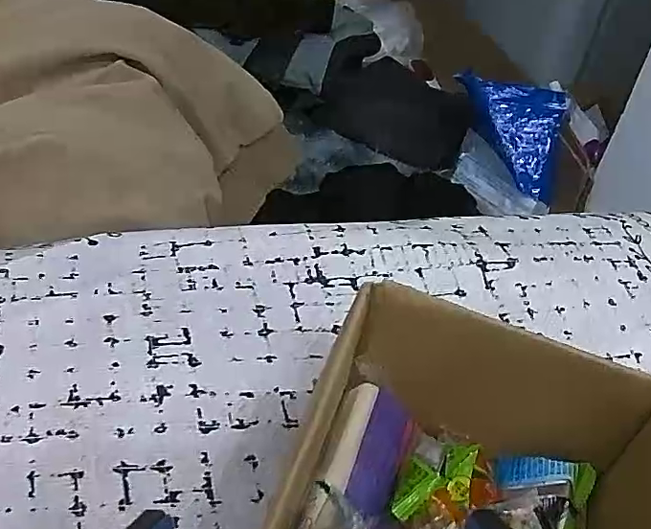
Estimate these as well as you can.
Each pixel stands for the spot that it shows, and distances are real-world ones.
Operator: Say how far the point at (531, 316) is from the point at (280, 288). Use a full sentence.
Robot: Measured point to point, the point at (531, 316) and the point at (280, 288) are 158 mm apart.
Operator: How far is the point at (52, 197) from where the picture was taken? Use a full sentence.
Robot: Relative to the camera, the point at (52, 197) sits at a depth of 516 mm.
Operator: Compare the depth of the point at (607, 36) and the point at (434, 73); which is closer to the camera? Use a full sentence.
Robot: Of the point at (607, 36) and the point at (434, 73), the lower depth value goes to the point at (607, 36).
